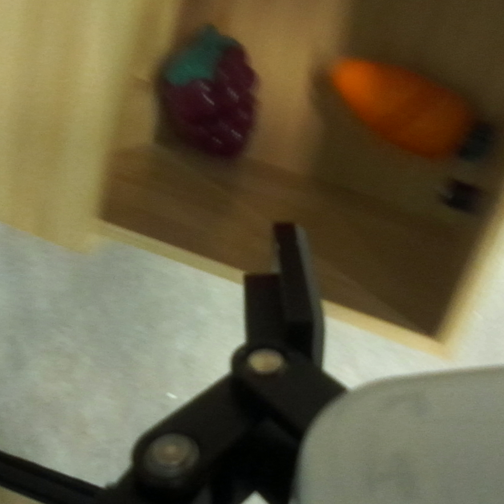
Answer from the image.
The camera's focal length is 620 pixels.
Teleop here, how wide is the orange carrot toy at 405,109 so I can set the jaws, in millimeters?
Close to 36 millimeters.

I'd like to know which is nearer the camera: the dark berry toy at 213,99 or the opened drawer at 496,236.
The opened drawer is in front.

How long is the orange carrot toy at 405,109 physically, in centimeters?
7.5 centimeters, roughly.

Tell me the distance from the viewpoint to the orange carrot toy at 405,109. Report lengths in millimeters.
Roughly 305 millimeters.

